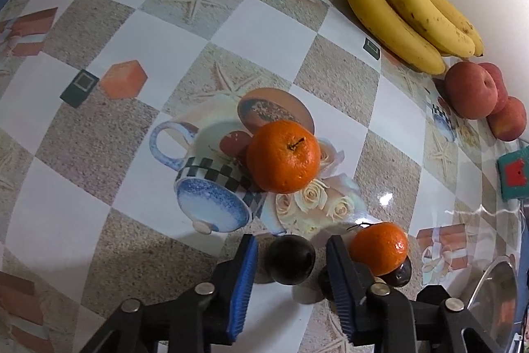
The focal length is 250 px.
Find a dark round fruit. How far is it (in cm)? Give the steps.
Location: (290, 255)
Opposite edges: (265, 253), (313, 265)
Apparent size = √((313 - 265)² + (265 - 253)²) = 49 px
Physical size ≈ 2.6 cm
Distance = focal length · physical size / apparent size = 250 · 2.6 / 49 = 13.3 cm
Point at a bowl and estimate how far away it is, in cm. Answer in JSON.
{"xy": [486, 292], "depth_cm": 23.2}
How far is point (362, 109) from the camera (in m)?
0.187
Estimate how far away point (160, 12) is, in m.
0.137
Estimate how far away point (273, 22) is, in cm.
17.2
